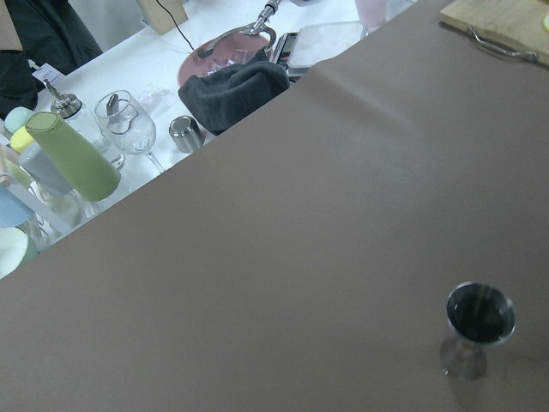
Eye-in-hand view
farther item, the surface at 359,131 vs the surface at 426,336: The surface at 359,131
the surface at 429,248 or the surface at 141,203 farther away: The surface at 141,203
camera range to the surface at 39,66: 1119 mm
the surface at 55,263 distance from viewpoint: 583 mm
